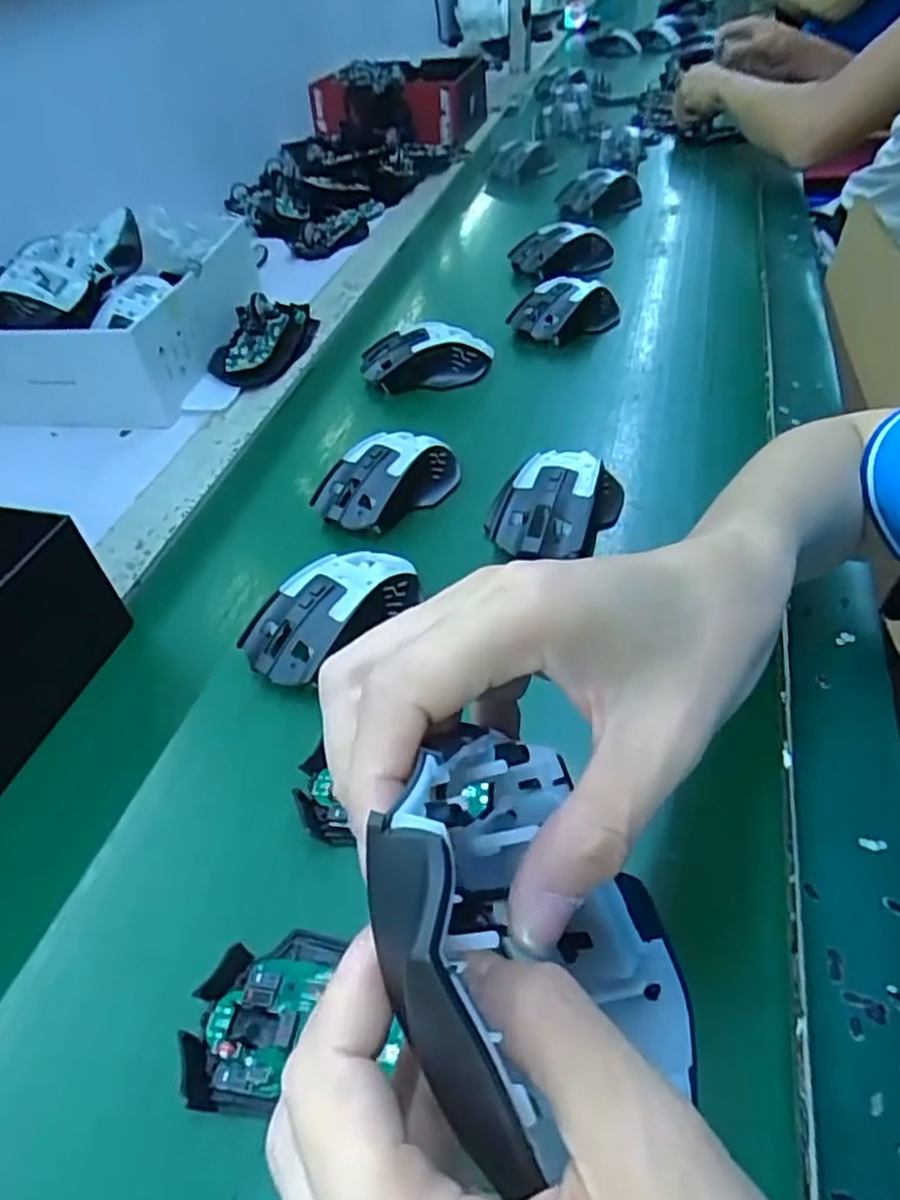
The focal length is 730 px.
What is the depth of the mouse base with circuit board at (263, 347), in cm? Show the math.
Edges: (288, 303), (241, 391)
Real size ≈ 9.4 cm
Size in pixels = √((288 - 241)² + (391 - 303)²) = 100 px
Depth = focal length · real size / size in pixels = 730 · 9.4 / 100 = 68.6 cm
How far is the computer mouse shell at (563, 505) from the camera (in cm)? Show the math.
Edges: (492, 505), (623, 505)
Real size ≈ 8.6 cm
Size in pixels = 623 - 492 = 131 px
Depth = focal length · real size / size in pixels = 730 · 8.6 / 131 = 47.9 cm
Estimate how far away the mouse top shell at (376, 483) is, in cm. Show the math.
Edges: (319, 514), (450, 447)
Real size ≈ 10.3 cm
Size in pixels = √((450 - 319)² + (514 - 447)²) = 147 px
Depth = focal length · real size / size in pixels = 730 · 10.3 / 147 = 51.1 cm
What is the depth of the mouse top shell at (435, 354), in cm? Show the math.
Edges: (360, 363), (494, 352)
Real size ≈ 11.6 cm
Size in pixels = √((494 - 360)² + (363 - 352)²) = 134 px
Depth = focal length · real size / size in pixels = 730 · 11.6 / 134 = 63.2 cm
